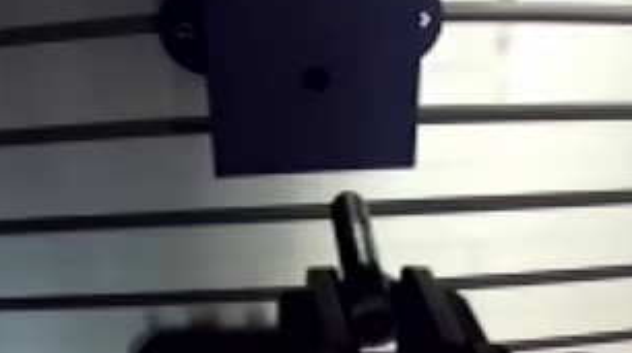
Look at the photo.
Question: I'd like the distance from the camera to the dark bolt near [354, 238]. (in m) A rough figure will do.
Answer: roughly 0.20 metres

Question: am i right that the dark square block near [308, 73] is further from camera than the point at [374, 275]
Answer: yep

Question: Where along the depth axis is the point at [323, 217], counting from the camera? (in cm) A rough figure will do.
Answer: roughly 39 centimetres

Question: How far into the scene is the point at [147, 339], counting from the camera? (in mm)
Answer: roughly 420 millimetres

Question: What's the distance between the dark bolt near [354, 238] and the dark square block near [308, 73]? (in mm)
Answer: roughly 93 millimetres

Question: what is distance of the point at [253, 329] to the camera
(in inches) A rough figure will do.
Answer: roughly 17 inches

